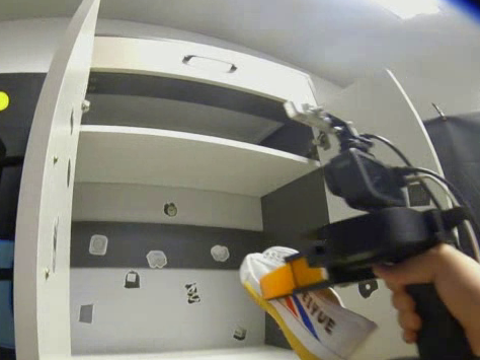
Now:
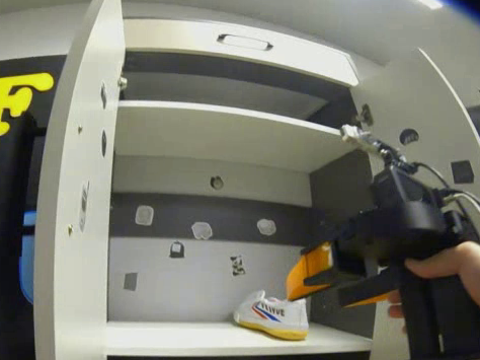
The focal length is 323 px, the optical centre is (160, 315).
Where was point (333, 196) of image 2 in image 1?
[286, 220]
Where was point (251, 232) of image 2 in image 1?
[205, 259]
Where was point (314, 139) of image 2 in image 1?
[267, 163]
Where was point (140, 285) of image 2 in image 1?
[96, 317]
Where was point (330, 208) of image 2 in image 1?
[280, 231]
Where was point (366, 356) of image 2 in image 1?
out of view
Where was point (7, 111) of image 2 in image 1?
out of view
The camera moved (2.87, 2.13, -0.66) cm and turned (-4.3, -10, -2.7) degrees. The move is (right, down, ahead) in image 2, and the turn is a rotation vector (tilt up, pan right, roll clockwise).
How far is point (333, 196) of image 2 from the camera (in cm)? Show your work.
Same point in image 1: (286, 220)
Lens distortion: too large to triangulate
Depth by eye ≈ 61.5 cm
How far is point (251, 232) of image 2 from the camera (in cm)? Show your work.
Same point in image 1: (205, 259)
Lens distortion: too large to triangulate
Depth by eye ≈ 71.5 cm
